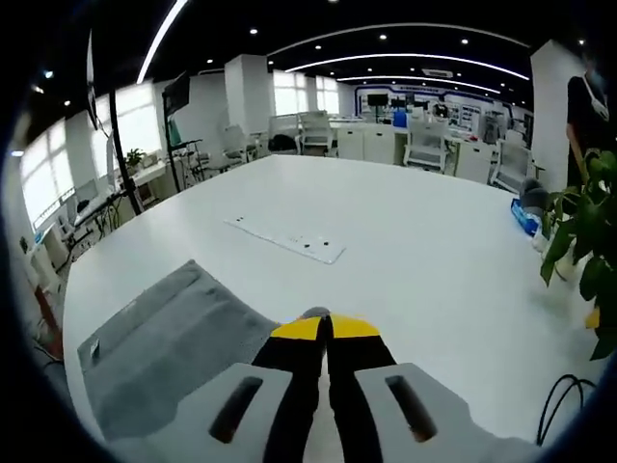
### which is nearer, the spot at (347, 90) or the spot at (285, 289)
Reply in plain English.
From the camera's viewpoint, the closer of the spot at (347, 90) and the spot at (285, 289) is the spot at (285, 289).

### Along the viewing direction, how far away is the spot at (391, 174) in centimetres? Reply in plain English.
The depth of the spot at (391, 174) is 67.4 cm.

### Give me the depth of the spot at (373, 215). (in centimetres) Reply in plain English.
The image puts the spot at (373, 215) at a depth of 43.0 cm.

